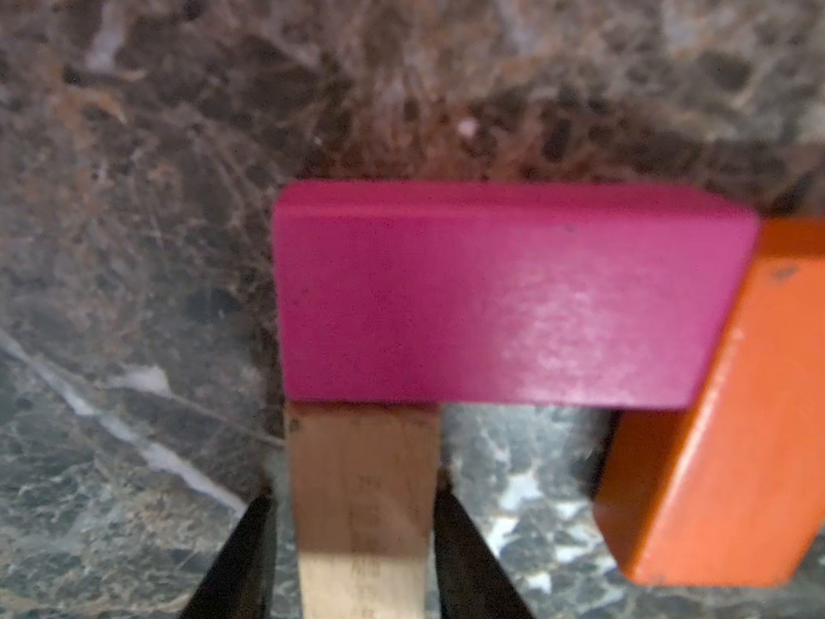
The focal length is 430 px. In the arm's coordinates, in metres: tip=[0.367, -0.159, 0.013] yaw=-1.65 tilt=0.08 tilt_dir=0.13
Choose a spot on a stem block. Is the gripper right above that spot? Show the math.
Stem block: at (362, 534)
Where the gripper would land: (351, 518)
Offset right in the picture ≈ 0.002 m
Offset up in the picture ≈ 0.012 m (as if seen from straight overhead; perspective puts the point's pixel below the landing spot)
Picture right, in the arm's axes = (cos(yaw), sin(yaw)) = (cos(-1.65), sin(-1.65)) = (-0.079, -0.997)
Picture up, in the arm's axes = (-sin(yaw), cos(yaw)) = (0.997, -0.079)
Move = offset right × picture right + offset up × picture up = 0.002 × (-0.079, -0.997) + 0.012 × (0.997, -0.079) = (0.012, -0.003) m
New position = tip + move = (0.367, -0.159) + (0.012, -0.003) = (0.379, -0.162) m
Length of the move = √(0.012² + (-0.003)²) = 0.012 m
Lined up (within 0.02 m)? 0.012 < 0.02, so yes
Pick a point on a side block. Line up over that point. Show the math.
Side block: at (786, 406)
Where the gripper would land: (351, 518)
Offset right in the picture ≈ 0.064 m
Offset up in the picture ≈ 0.042 m
Picture right, in the arm's axes = (cos(yaw), sin(yaw)) = (cos(-1.65), sin(-1.65)) = (-0.079, -0.997)
Picture up, in the arm's axes = (-sin(yaw), cos(yaw)) = (0.997, -0.079)
Move = offset right × picture right + offset up × picture up = 0.064 × (-0.079, -0.997) + 0.042 × (0.997, -0.079) = (0.037, -0.067) m
New position = tip + move = (0.367, -0.159) + (0.037, -0.067) = (0.404, -0.226) m
Length of the move = √(0.037² + (-0.067)²) = 0.077 m
Lined up before moving (within 0.02 m)? 0.077 ≥ 0.02, so no
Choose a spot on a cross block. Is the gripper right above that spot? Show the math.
Cross block: at (499, 293)
Where the gripper would land: (351, 518)
Offset right in the picture ≈ 0.020 m
Offset up in the picture ≈ 0.059 m
Picture right, in the arm's axes = (cos(yaw), sin(yaw)) = (cos(-1.65), sin(-1.65)) = (-0.079, -0.997)
Picture up, in the arm's axes = (-sin(yaw), cos(yaw)) = (0.997, -0.079)
Move = offset right × picture right + offset up × picture up = 0.020 × (-0.079, -0.997) + 0.059 × (0.997, -0.079) = (0.057, -0.025) m
New position = tip + move = (0.367, -0.159) + (0.057, -0.025) = (0.424, -0.184) m
Length of the move = √(0.057² + (-0.025)²) = 0.062 m
Lined up (within 0.02 m)? 0.062 ≥ 0.02, so no
